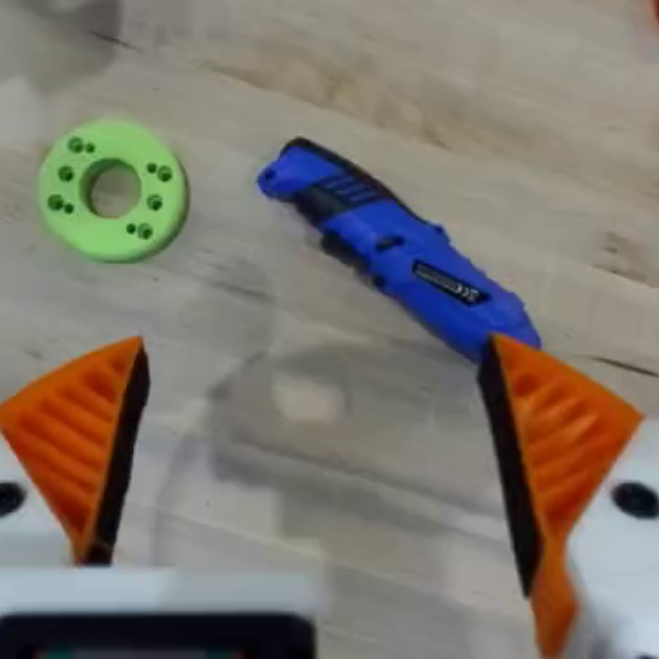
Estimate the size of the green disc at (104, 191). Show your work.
True size ≈ 8.9 cm
Edges: (39, 191), (185, 191)
Size in the image = 185 - 39 = 146 px
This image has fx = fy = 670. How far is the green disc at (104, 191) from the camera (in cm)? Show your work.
Depth = focal length × true size / size in the image = 670 × 8.9 / 146 = 40.8 cm
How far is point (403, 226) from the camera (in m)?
0.404
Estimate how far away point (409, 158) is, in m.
0.448
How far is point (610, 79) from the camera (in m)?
0.461
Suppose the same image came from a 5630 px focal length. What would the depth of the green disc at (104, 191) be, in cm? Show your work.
Depth = focal length × true size / size in the image = 5630 × 8.9 / 146 = 343.2 cm
